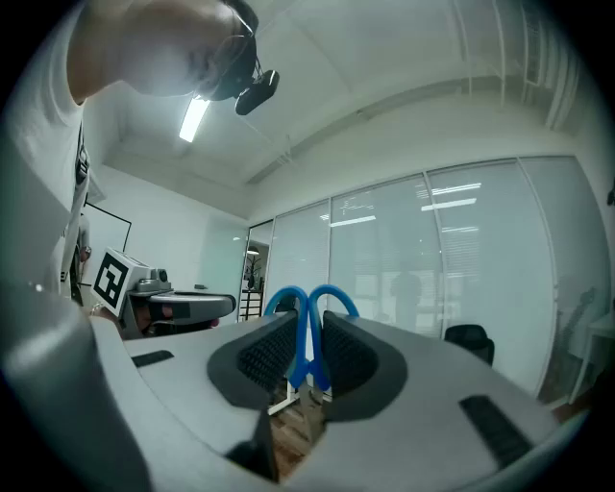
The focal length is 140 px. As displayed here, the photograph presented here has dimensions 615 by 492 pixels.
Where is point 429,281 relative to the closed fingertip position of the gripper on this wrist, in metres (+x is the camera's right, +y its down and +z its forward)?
(0.923, 0.230, 0.789)

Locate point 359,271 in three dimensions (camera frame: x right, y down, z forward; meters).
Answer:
(0.477, 0.255, 1.280)

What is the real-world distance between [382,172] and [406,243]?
773 millimetres

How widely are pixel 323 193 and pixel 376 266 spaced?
1083mm

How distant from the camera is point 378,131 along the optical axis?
143.0 centimetres

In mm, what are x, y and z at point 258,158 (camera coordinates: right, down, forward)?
(-899, -1545, 2323)

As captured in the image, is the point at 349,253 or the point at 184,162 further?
the point at 184,162

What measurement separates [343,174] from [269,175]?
1823 mm

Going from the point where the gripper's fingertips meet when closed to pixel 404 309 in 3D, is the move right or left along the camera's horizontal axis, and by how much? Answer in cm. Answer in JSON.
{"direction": "right", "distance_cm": 76.3}

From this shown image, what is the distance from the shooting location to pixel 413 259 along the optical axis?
1.008 metres

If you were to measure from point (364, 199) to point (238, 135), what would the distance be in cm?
217.9

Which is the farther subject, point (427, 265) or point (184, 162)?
point (184, 162)

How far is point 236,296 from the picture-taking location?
8.303 feet

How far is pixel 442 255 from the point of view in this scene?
2.834 ft

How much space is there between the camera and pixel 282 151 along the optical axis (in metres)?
2.012

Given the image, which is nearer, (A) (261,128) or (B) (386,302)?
(B) (386,302)

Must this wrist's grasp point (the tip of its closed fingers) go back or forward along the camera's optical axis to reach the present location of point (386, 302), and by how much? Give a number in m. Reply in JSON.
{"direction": "forward", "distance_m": 0.958}

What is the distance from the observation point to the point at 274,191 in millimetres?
2518

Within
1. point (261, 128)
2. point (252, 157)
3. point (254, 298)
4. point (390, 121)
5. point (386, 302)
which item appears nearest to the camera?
point (386, 302)

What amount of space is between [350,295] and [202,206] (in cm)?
268.4

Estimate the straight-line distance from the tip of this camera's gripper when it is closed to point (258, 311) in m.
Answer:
3.087

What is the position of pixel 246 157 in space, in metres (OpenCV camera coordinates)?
(-1.143, -1.614, 2.354)

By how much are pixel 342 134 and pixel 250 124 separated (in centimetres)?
128.1

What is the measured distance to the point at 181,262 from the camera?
187.2cm

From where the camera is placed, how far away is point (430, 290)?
0.874 metres

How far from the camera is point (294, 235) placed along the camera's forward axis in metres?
1.919

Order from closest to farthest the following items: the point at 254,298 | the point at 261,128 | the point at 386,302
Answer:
1. the point at 386,302
2. the point at 261,128
3. the point at 254,298
